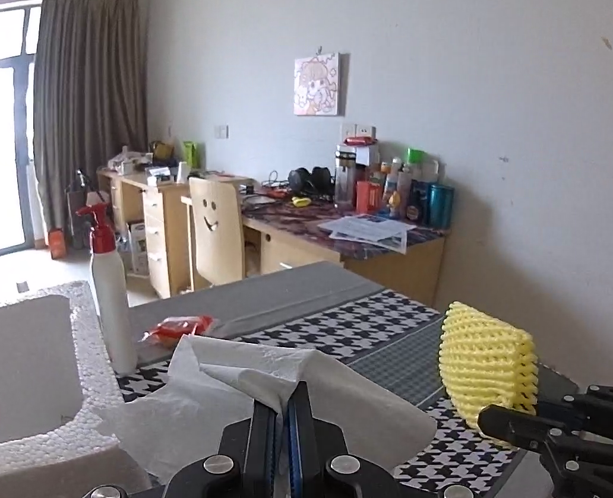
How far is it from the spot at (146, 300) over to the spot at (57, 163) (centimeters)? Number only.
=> 197
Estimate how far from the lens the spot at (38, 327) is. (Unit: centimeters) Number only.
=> 21
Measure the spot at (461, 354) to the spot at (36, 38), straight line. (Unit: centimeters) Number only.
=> 409
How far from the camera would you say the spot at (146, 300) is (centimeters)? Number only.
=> 213
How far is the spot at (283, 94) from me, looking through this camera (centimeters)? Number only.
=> 179
